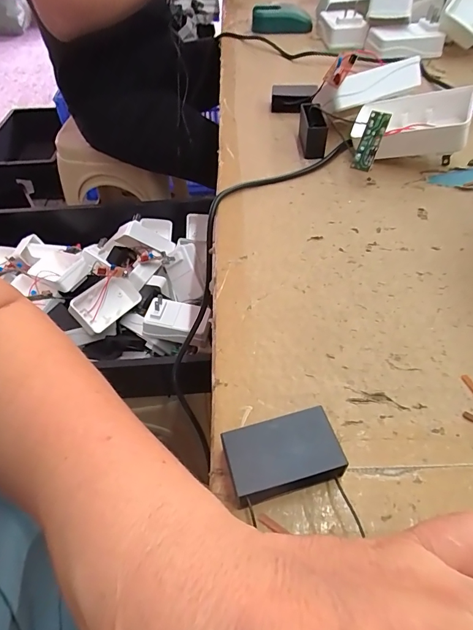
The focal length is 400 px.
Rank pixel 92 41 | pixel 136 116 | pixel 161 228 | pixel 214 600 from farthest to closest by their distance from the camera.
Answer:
pixel 136 116 → pixel 92 41 → pixel 161 228 → pixel 214 600

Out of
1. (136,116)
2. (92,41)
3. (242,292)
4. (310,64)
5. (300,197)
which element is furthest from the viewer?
(136,116)

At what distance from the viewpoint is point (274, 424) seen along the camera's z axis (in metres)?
0.177

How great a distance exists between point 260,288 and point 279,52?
437mm

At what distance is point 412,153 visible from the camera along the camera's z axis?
0.331 m

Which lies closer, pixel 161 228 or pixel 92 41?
pixel 161 228

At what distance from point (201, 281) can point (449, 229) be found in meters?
0.385

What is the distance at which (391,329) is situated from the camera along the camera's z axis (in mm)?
230

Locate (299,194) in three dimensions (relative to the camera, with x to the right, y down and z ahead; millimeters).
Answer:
(52, -99, 323)

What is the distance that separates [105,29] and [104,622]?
3.178 ft

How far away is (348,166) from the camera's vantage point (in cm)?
34.1

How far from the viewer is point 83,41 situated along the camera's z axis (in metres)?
0.794

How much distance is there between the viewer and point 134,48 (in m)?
0.804

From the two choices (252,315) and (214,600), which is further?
(252,315)

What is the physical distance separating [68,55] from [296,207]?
78.3cm

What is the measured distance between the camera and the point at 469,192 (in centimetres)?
31.9

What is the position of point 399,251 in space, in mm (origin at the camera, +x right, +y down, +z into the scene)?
(113, -44, 275)

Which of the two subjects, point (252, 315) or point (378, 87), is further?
point (378, 87)

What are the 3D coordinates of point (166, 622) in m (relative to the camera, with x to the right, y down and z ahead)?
(-0.017, 0.074, 0.095)

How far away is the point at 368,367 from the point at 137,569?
151 millimetres

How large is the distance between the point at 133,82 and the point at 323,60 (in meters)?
0.503

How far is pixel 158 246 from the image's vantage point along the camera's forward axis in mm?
634

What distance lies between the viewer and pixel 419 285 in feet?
0.833
